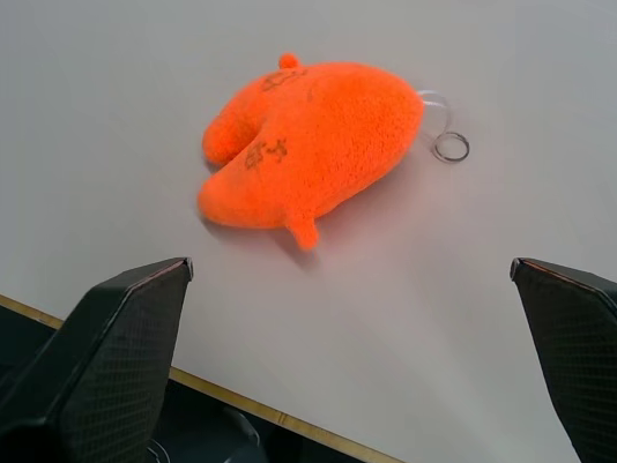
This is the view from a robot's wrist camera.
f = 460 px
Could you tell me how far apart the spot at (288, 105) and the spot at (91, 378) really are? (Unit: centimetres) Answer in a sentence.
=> Going straight from the spot at (288, 105) to the spot at (91, 378) covers 16.6cm.
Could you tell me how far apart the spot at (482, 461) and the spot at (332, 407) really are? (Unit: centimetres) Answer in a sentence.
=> Going straight from the spot at (482, 461) to the spot at (332, 407) covers 6.6cm.
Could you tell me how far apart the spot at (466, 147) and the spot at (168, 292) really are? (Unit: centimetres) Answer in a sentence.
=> Going straight from the spot at (466, 147) to the spot at (168, 292) covers 19.4cm.
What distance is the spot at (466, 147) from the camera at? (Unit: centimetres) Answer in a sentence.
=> The photo places the spot at (466, 147) at a depth of 23.9cm.
